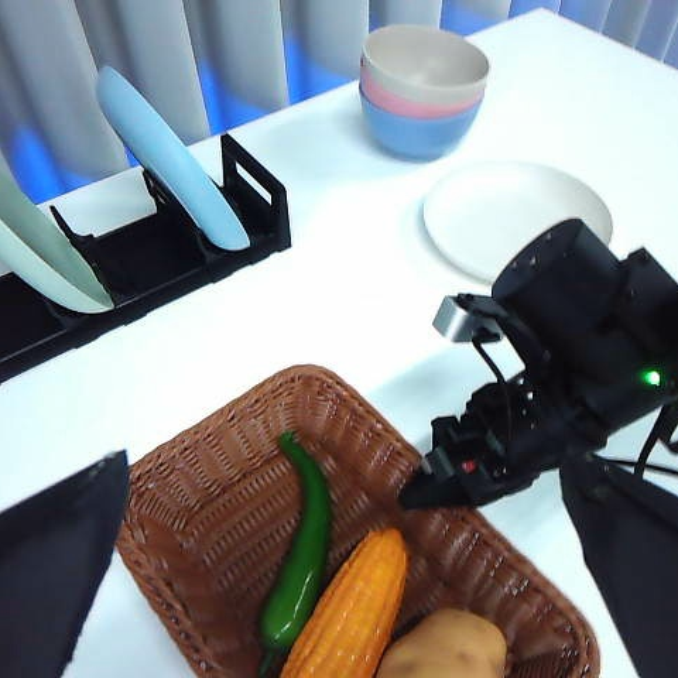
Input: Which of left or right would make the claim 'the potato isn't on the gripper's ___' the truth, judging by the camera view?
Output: left
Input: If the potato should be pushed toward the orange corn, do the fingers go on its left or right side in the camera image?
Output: right
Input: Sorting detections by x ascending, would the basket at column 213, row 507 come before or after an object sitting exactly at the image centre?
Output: before
